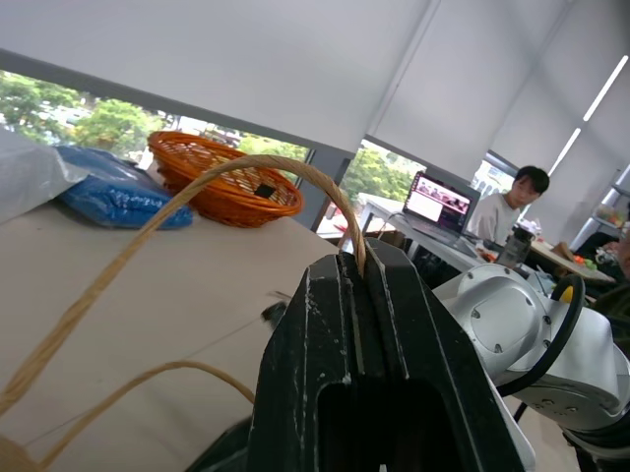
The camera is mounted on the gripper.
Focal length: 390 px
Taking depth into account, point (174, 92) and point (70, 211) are 16.2 in apart.
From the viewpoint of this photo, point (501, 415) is 2.1 in away.
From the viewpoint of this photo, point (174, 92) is 30.4 in away.
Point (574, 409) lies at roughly 9.1 in from the camera.
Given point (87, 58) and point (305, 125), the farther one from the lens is point (305, 125).
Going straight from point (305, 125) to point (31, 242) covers 33.6 in.
